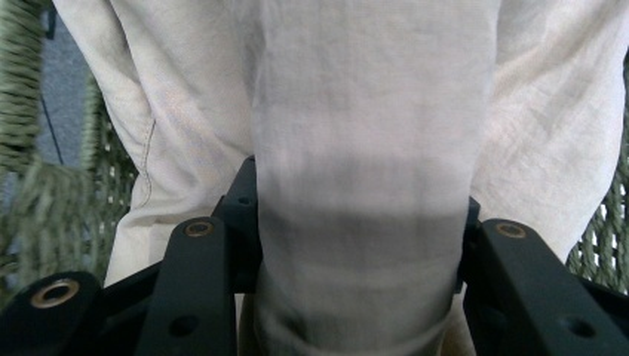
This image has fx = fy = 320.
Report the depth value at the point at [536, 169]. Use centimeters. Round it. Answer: Looks like 12 cm.
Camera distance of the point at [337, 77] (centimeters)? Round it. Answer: 6 cm, roughly.
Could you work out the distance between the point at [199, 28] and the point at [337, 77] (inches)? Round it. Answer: Roughly 3 in.
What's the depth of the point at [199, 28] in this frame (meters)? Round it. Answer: Approximately 0.11 m.
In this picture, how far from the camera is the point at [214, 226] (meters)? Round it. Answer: About 0.08 m from the camera.
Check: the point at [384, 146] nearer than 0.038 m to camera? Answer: Nope.
